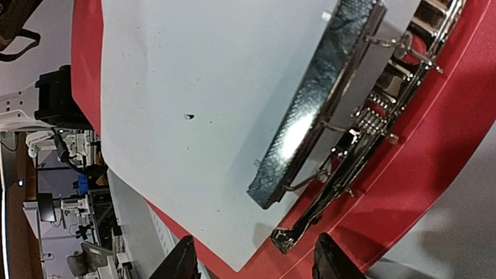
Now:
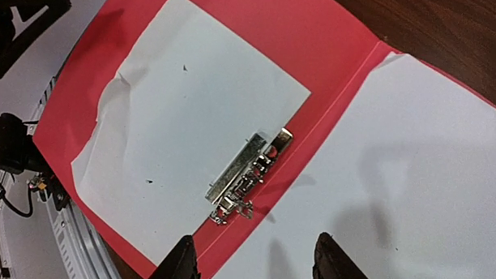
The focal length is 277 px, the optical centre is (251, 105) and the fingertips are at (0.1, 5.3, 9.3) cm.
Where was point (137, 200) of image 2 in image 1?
[178, 154]
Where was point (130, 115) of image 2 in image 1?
[141, 5]
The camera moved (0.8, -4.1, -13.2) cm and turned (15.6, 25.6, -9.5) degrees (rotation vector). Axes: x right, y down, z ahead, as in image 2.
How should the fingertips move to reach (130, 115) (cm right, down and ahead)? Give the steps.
Same point in image 1: (141, 5)
Lens distortion: significant, but it mostly cancels in the depth
Without the rotation = (141, 5) rotated by (-15.6, -25.6, 9.5) degrees = (-9, 35)
Parallax in x = -9 − 130 = -139 px
Pixels from centre = -9 − 251 = -260 px
Depth = (focal length × move right − pixels from centre × move ahead) ÷ parallax = (277 × 0.8 − (-260) × (-13.2)) ÷ (-139) = (221.6 − 3432) ÷ (-139) = -3210.4 ÷ (-139) = 23.1 cm
Right of the camera ≈ -10.9 cm
Down from the camera ≈ 0.9 cm
Offset = (right, down, depth) − fingertips = (-10.9, 0.9, 23.1) − (0.1, 5.3, 9.3) = (-11.0, -4.4, 13.8) cm
Between the fingers? no
